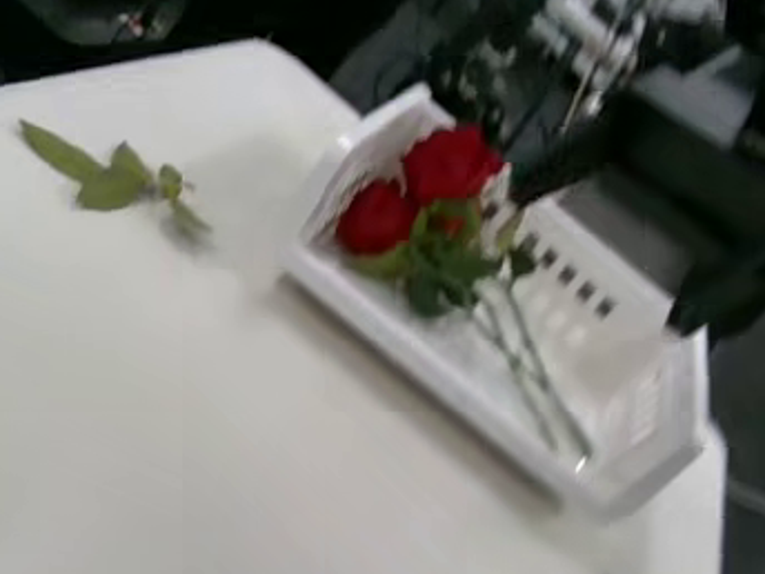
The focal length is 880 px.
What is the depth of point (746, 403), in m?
3.381
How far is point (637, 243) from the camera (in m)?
0.420
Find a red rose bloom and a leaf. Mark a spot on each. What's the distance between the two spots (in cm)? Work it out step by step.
Red rose bloom: pixel (379, 216), depth: about 76.2 cm
Leaf: pixel (65, 156), depth: about 66.4 cm
Gap in the image plane: about 25.1 cm
Depth gap = 76.2 - 66.4 = 9.8 cm
Straight-line distance = sqrt(gap in the image plane^2 + depth gap^2) = sqrt(25.1^2 + 9.8^2) = 26.9 cm
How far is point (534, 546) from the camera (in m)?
0.666
